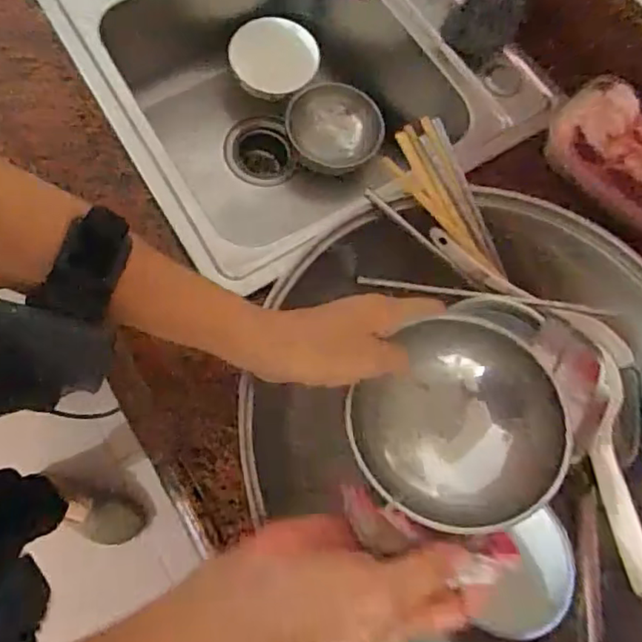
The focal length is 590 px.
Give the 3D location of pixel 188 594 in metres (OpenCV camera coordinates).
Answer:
(-0.071, 0.136, 0.321)

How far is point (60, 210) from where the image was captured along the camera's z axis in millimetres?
304

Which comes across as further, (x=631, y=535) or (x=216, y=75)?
(x=216, y=75)

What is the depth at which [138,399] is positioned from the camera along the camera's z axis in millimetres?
489

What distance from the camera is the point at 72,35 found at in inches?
21.28

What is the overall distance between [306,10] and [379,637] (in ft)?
2.223

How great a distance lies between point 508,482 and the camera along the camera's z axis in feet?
1.200

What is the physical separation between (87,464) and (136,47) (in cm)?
79.7

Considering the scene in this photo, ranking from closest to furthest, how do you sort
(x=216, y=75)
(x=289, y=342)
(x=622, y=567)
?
(x=289, y=342) < (x=622, y=567) < (x=216, y=75)

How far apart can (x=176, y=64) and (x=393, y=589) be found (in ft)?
2.130

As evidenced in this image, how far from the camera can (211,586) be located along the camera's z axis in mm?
325

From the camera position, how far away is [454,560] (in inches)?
14.17

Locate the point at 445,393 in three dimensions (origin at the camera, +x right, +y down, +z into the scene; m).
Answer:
(0.078, 0.044, 0.428)

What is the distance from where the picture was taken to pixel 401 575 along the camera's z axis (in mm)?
347

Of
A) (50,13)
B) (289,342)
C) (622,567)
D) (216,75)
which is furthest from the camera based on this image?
(216,75)

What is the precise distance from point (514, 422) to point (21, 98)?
504 millimetres

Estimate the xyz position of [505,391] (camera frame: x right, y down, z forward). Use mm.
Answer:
(103, 37, 379)

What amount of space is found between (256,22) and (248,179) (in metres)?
0.204

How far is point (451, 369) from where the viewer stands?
1.361 feet

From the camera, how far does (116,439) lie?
3.793ft

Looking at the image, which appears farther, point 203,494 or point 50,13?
point 50,13

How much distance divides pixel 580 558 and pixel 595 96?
0.384 meters

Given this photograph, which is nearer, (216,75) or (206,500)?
(206,500)
